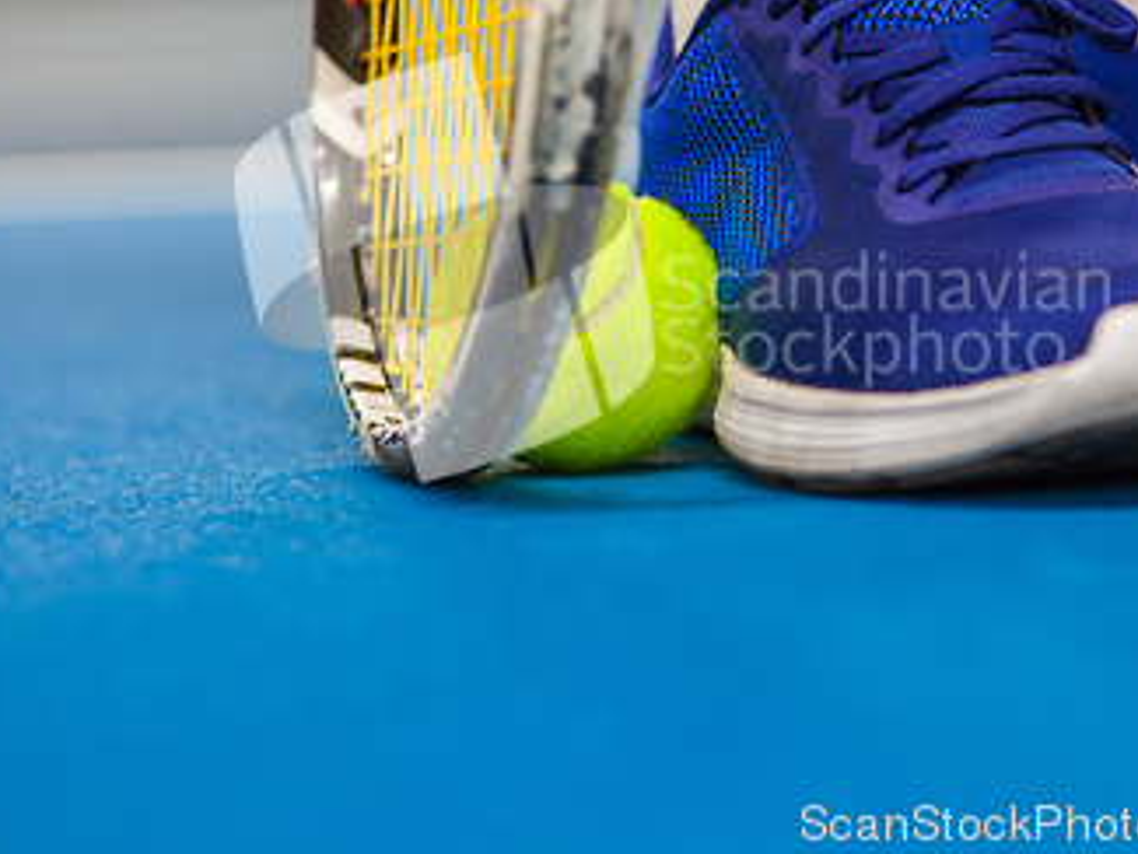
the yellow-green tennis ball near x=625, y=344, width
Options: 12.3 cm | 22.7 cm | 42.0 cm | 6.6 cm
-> 6.6 cm
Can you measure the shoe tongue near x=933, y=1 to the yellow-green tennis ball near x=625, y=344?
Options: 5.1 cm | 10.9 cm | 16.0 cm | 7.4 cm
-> 10.9 cm
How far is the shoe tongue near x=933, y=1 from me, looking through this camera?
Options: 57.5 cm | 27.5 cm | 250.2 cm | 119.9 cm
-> 57.5 cm
